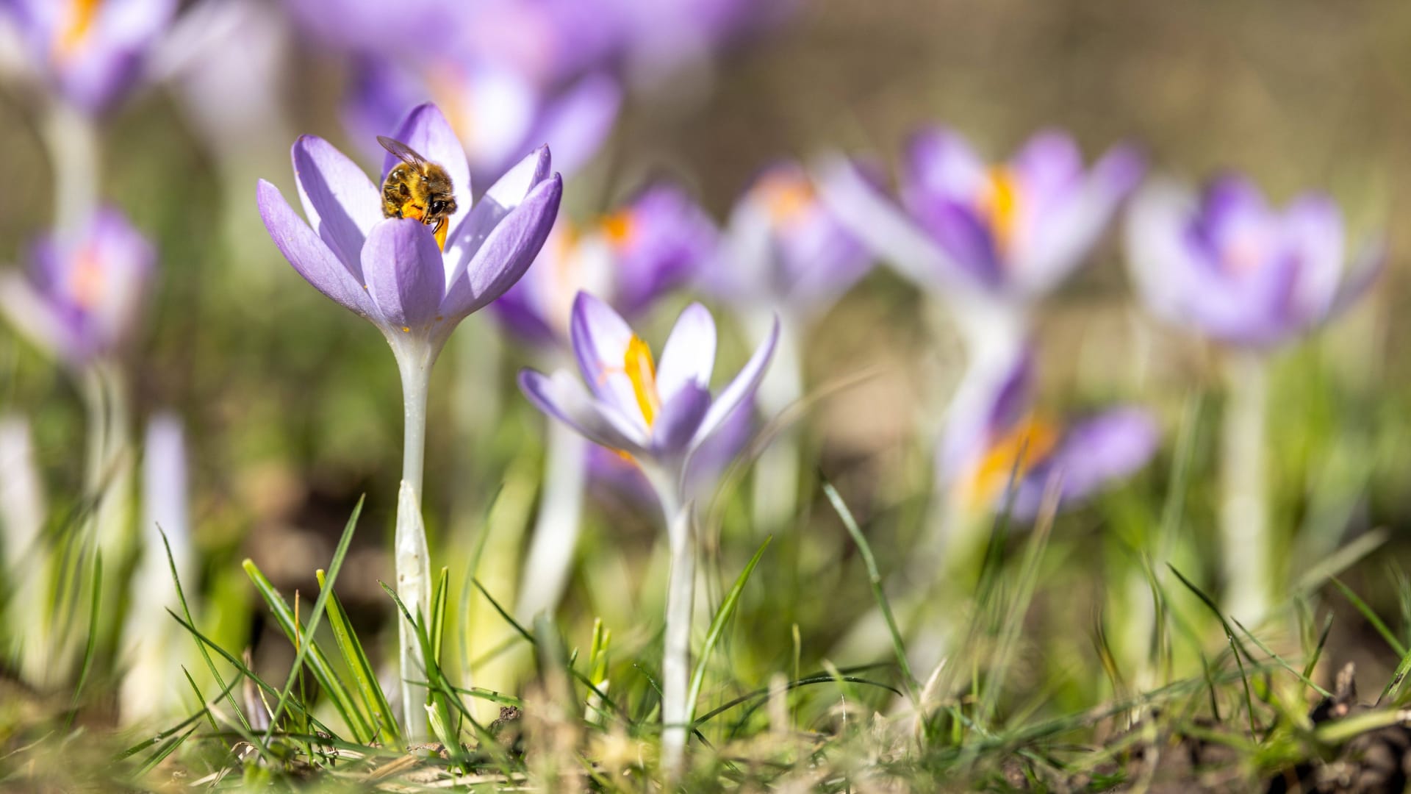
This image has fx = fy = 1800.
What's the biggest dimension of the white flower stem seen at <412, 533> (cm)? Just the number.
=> 4.4
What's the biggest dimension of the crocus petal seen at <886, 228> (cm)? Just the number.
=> 3.3
